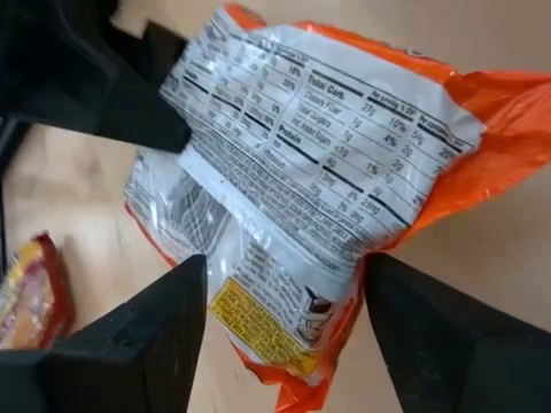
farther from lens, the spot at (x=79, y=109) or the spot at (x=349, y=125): spot at (x=79, y=109)
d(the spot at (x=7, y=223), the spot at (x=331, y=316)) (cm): 57.5
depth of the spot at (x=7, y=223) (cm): 51.1
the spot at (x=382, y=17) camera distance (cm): 19.5
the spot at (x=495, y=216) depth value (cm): 14.9
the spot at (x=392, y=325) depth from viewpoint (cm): 8.8
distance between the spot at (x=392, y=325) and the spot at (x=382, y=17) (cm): 16.6
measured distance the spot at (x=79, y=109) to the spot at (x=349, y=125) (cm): 10.3
